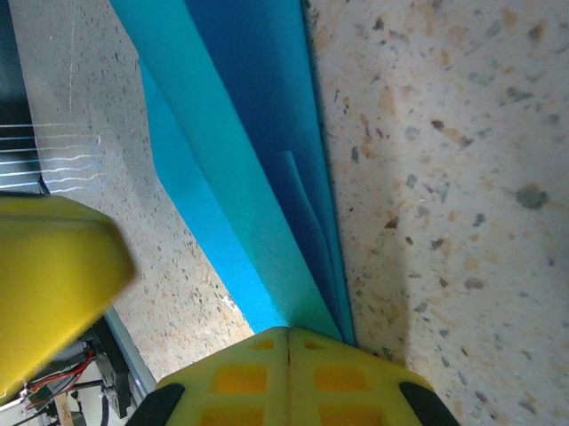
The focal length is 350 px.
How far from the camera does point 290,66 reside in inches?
2.61

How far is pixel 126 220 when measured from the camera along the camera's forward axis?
0.180 metres

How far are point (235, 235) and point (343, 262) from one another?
39 millimetres

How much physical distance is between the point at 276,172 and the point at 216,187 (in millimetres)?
27

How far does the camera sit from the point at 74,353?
0.330 metres

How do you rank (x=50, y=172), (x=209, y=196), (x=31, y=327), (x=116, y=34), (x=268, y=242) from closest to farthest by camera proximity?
(x=31, y=327) → (x=268, y=242) → (x=209, y=196) → (x=116, y=34) → (x=50, y=172)

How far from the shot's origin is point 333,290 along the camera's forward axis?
0.072 metres

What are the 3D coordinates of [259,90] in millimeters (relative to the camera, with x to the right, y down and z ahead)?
(-6, -27, 74)

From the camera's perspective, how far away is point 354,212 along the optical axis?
64mm

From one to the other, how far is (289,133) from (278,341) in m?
0.047

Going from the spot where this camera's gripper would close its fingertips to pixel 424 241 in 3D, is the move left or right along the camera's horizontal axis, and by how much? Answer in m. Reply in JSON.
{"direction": "right", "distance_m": 0.020}

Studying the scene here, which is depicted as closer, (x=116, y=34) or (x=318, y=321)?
(x=318, y=321)

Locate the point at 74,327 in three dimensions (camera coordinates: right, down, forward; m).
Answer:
(-0.041, 0.021, 0.066)

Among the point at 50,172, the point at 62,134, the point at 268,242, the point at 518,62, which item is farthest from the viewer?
the point at 50,172

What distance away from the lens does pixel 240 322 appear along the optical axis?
0.108 metres

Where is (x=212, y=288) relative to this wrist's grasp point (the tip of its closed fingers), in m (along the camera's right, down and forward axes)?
(-0.027, -0.010, 0.025)

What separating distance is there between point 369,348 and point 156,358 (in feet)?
0.529

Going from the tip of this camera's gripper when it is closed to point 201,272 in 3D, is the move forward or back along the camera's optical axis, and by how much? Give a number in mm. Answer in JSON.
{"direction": "forward", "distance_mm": 29}

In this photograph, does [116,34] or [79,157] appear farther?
[79,157]

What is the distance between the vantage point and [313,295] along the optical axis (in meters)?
0.077

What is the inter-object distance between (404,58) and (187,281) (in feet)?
0.365

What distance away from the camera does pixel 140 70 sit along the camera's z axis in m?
0.123

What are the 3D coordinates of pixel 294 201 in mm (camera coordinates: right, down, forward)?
(2, -3, 75)

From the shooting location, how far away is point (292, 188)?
74 mm

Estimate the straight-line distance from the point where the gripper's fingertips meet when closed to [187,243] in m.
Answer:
0.056

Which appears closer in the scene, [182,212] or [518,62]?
[518,62]
